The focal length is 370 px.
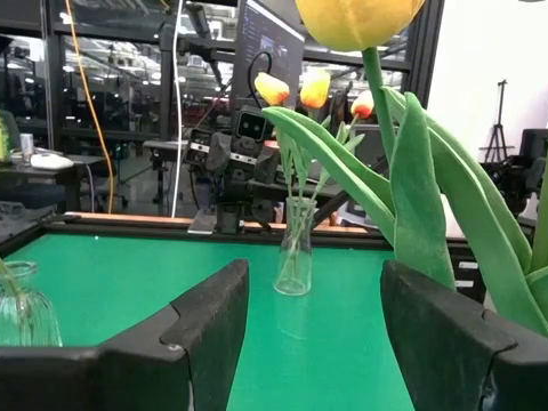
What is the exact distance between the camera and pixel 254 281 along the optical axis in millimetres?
604

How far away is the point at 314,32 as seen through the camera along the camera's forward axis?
9.1cm

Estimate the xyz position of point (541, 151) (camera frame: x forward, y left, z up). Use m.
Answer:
(0.645, -0.480, 0.097)

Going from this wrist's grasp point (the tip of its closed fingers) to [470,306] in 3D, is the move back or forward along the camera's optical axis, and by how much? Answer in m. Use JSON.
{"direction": "back", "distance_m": 0.036}

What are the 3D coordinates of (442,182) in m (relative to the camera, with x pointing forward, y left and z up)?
(0.107, -0.049, 0.007)

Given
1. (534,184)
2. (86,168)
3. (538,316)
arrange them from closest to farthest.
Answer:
1. (538,316)
2. (534,184)
3. (86,168)

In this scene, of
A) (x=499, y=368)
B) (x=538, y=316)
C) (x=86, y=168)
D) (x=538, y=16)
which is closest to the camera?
(x=499, y=368)

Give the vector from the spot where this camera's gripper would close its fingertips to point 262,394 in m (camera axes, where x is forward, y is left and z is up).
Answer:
(0.253, 0.025, -0.166)

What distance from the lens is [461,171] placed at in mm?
102

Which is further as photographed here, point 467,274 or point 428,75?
point 428,75

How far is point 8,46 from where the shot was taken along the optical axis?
127.03 inches

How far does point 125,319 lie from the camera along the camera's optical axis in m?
0.474

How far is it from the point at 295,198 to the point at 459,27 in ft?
11.110

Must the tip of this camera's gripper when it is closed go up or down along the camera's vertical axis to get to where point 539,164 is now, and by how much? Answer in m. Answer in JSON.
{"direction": "up", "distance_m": 0.092}

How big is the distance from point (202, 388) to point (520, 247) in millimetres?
100

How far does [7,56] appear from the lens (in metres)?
3.240

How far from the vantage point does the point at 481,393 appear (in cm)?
6.1

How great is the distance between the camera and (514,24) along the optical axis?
2990 millimetres

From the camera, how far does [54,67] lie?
3.188 metres

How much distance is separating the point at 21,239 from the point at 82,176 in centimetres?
167.0

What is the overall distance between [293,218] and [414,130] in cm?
46.6

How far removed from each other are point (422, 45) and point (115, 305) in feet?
11.428

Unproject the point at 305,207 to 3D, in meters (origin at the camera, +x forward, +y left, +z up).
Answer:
(0.558, -0.048, -0.003)

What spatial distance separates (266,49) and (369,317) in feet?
3.622

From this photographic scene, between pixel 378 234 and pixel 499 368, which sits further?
pixel 378 234

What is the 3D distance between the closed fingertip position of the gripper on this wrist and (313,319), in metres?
0.421
